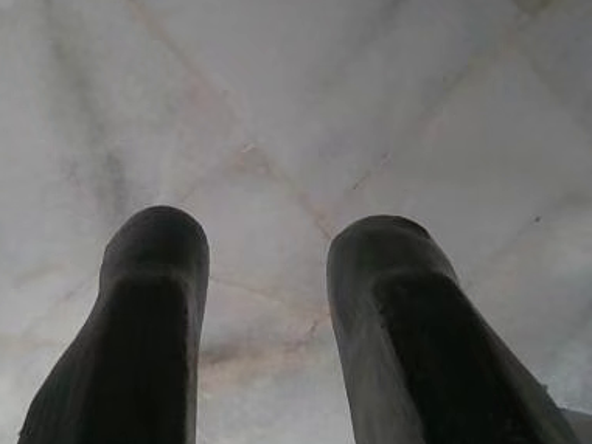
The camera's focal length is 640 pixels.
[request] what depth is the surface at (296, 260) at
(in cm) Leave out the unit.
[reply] 65.0
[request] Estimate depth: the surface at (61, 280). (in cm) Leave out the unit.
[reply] 66.6
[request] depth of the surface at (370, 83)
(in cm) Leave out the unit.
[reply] 64.6
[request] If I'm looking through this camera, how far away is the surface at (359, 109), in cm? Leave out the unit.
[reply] 64.7
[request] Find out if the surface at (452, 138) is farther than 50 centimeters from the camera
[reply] Yep
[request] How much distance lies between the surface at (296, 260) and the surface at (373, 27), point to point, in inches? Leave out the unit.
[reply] 9.8
